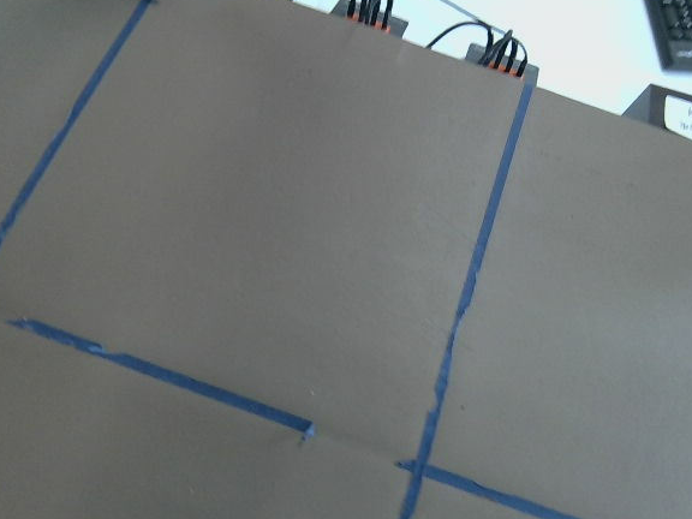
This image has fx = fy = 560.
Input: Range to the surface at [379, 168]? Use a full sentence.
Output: Along the camera's viewing axis, the surface at [379, 168] is 0.533 metres out.
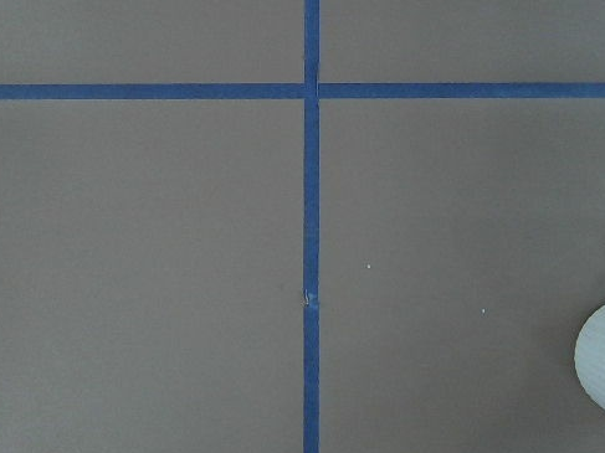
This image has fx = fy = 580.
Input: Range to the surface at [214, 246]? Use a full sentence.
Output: Along the camera's viewing axis, the surface at [214, 246] is 0.373 metres out.
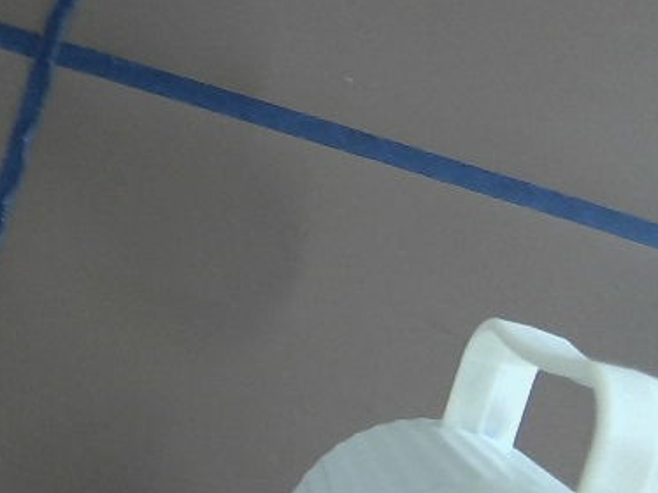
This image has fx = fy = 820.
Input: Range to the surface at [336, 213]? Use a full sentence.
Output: Along the camera's viewing axis, the surface at [336, 213] is 0.339 metres out.
